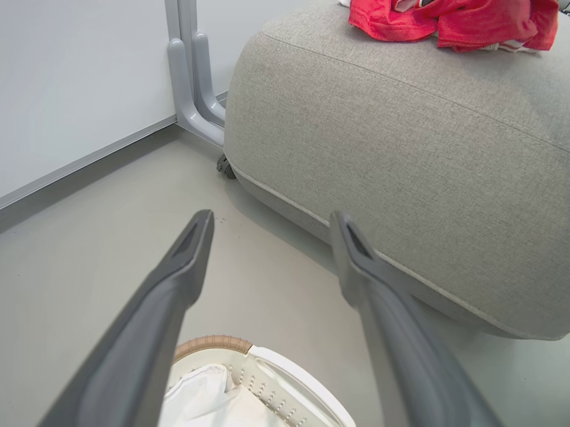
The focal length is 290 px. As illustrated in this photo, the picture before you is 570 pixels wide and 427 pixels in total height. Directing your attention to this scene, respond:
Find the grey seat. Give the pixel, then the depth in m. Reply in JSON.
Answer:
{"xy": [417, 148], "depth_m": 0.317}

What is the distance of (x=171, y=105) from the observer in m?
0.621

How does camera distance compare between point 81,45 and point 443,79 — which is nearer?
point 443,79

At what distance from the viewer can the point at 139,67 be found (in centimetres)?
51.0

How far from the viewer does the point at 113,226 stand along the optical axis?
1.655 feet

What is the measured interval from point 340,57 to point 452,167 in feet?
0.576

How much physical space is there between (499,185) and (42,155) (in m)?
0.634

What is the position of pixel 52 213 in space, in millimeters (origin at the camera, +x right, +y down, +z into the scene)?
(-430, 0, 499)

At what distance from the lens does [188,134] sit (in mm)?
708

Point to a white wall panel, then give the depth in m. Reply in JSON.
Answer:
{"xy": [2, 89], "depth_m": 0.349}

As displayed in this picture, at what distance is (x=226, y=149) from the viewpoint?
19.41 inches

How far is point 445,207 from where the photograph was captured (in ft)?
1.088

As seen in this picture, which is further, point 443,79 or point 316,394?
point 443,79

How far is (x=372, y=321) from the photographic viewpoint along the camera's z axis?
75 millimetres

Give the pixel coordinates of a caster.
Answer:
[226,167]

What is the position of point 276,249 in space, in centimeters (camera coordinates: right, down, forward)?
(-1.4, 6.6, 53.8)

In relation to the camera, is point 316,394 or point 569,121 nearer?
point 316,394

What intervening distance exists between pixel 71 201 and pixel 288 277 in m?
0.440

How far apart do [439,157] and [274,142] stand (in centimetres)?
20.6

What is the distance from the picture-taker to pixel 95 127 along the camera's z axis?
1.622 ft
